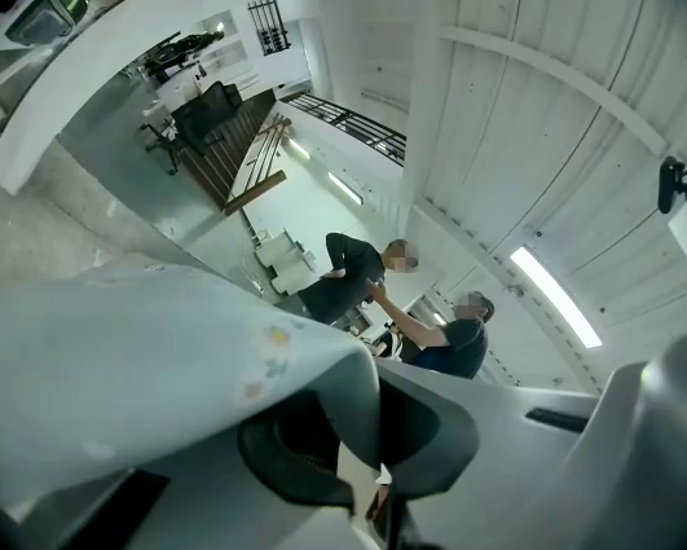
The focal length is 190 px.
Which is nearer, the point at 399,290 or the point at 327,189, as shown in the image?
the point at 399,290

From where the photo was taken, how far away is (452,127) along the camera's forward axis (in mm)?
1508

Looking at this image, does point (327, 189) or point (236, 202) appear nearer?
point (236, 202)

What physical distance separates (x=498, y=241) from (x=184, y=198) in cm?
364.5

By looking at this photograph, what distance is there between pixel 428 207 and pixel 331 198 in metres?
2.56

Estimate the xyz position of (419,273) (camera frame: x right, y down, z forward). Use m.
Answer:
(1.433, -0.017, 3.539)

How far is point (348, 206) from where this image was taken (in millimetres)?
4262

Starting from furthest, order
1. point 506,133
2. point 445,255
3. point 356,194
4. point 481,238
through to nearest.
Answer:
point 356,194, point 445,255, point 481,238, point 506,133

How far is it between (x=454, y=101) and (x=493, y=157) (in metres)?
0.64

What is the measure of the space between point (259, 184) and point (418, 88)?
2.83 m

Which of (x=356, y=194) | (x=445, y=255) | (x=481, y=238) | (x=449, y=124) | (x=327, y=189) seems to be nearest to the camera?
(x=449, y=124)

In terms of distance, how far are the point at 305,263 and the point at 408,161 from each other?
2.32 metres

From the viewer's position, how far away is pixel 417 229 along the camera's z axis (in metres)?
3.26

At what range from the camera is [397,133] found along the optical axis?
11.447 feet

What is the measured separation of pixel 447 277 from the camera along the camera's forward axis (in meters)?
3.37

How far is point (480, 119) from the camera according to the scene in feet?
3.98

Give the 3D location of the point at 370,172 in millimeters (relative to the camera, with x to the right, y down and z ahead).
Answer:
(477, -1815, 3202)

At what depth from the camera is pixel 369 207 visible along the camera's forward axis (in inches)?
164.28

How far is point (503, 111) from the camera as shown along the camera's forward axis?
996 mm

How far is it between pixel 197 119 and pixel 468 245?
3.58 metres

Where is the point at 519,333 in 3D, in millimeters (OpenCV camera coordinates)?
(2739, 954, 2398)

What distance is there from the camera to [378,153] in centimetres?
313.3

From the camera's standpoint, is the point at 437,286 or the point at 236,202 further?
the point at 437,286
